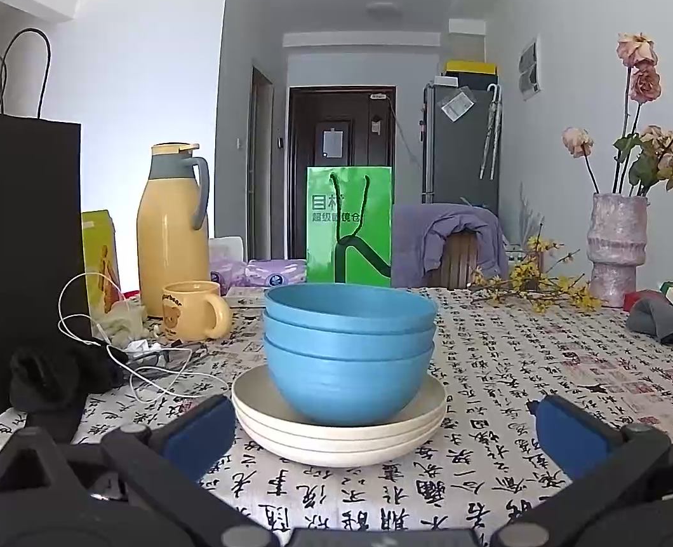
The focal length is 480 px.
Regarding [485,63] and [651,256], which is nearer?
[651,256]

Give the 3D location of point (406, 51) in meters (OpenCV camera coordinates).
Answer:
(0.703, -2.375, 4.654)

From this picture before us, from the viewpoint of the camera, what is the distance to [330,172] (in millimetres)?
894

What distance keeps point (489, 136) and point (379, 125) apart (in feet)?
6.449

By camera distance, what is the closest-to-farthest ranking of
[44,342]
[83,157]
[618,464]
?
[618,464] → [44,342] → [83,157]

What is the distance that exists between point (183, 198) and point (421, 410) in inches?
21.46

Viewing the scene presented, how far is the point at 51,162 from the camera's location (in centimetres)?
50.3

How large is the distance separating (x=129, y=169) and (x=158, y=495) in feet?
10.905

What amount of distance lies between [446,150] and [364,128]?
1.894 meters

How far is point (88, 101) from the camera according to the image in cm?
293.5

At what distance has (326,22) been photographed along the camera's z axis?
13.445 ft

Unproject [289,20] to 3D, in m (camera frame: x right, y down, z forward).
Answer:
(-0.492, -2.394, 4.044)

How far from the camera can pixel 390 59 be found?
4.697 metres

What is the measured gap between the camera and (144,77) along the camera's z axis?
2.882 metres

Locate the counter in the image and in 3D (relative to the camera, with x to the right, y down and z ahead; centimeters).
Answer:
[520,400], at (19.1, 13.4, 46.0)

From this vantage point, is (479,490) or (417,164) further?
(417,164)

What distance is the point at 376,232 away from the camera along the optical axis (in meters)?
0.901

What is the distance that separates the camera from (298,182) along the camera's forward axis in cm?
505.9
